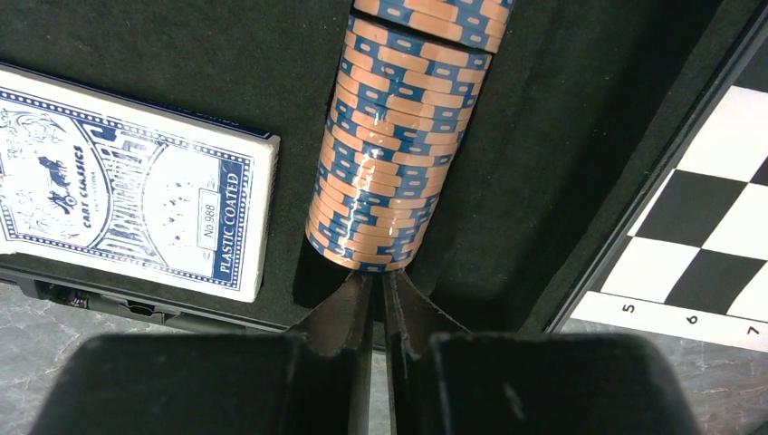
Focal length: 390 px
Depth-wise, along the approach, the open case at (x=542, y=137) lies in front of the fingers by 3 centimetres.
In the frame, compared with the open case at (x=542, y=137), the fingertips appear lower.
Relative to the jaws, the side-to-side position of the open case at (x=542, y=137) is 6 centimetres right.
